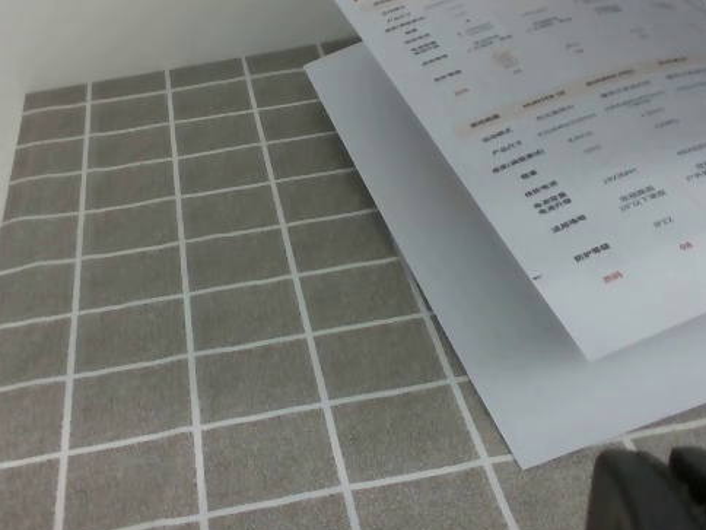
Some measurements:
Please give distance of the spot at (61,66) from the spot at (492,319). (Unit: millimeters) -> 373 millimeters
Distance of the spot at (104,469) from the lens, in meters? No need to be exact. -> 0.33 meters
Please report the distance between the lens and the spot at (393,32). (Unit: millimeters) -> 465 millimeters
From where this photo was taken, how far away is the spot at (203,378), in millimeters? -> 366 millimeters
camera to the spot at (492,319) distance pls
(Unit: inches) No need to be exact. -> 15 inches
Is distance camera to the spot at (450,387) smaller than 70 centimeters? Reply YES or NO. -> YES
